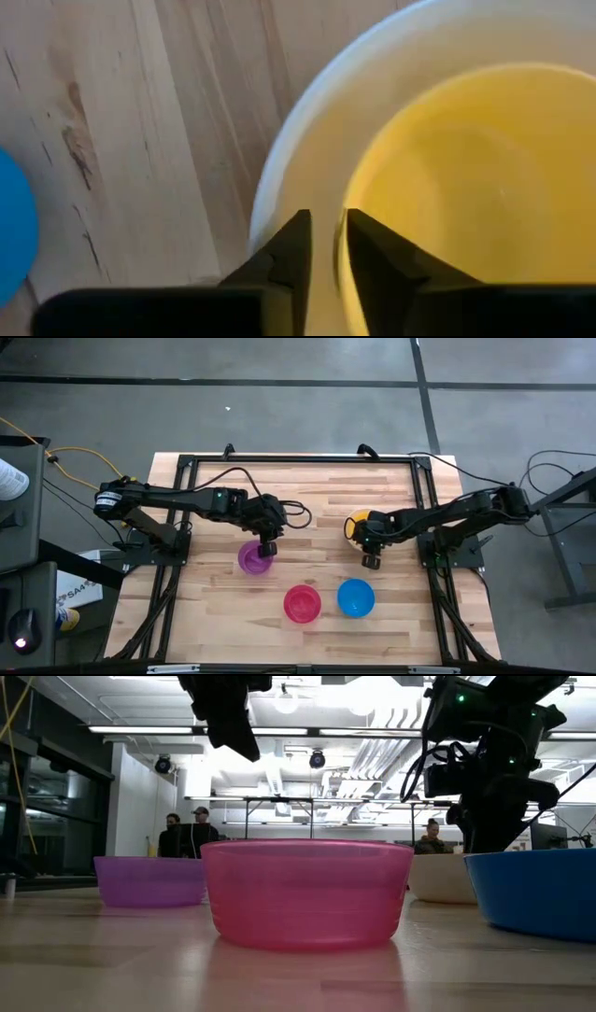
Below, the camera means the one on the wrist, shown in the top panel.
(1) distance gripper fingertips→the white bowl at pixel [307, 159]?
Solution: 0.029 meters.
